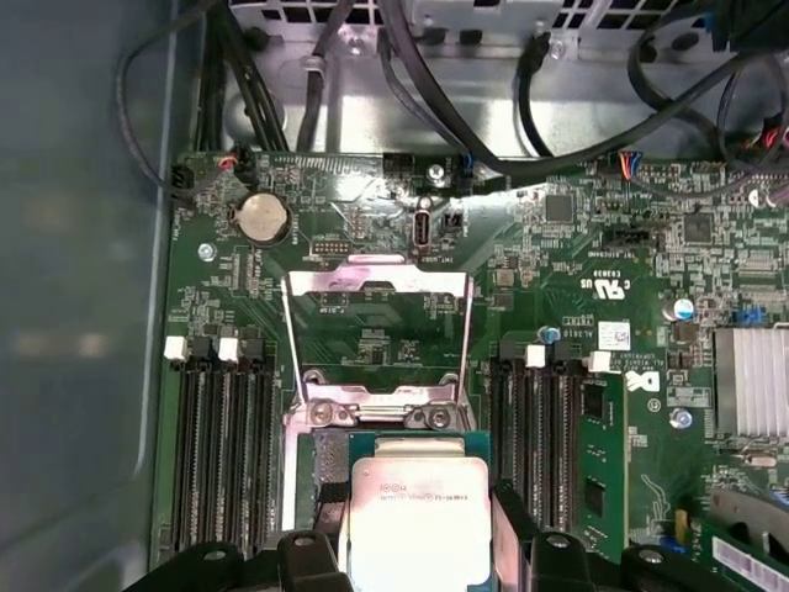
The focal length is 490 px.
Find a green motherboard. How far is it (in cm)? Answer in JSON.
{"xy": [618, 278], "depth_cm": 20.2}
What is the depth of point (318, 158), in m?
0.208
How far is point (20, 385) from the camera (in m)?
0.128
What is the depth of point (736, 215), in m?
0.204
